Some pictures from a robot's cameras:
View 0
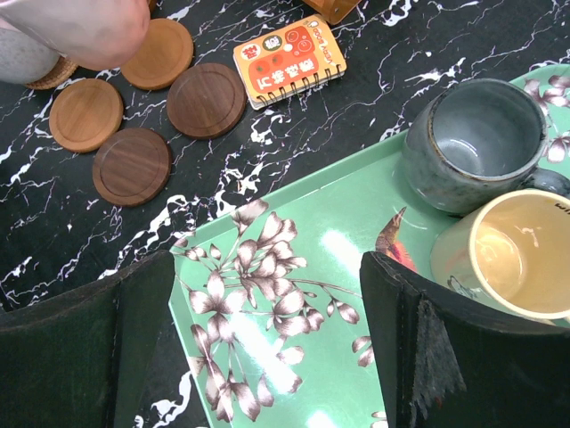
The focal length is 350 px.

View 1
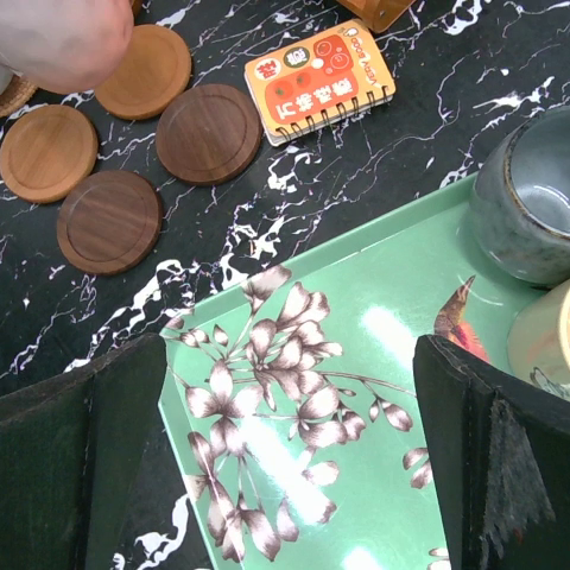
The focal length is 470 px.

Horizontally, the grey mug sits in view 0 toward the right.
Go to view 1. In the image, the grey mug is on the right.
